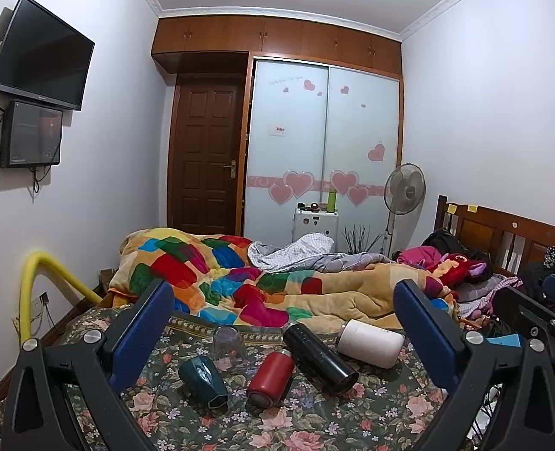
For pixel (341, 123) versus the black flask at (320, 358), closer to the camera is the black flask at (320, 358).
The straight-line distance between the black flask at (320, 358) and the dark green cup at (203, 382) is 22.2 cm.
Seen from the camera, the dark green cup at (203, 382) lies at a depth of 37.7 cm.
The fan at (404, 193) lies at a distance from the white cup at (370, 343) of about 169.6 cm.
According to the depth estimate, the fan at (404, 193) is 188.1 cm from the camera.
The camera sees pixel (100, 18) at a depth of 99.3 cm.
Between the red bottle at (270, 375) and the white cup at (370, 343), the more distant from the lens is the white cup.
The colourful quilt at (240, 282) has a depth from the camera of 103.0 cm.
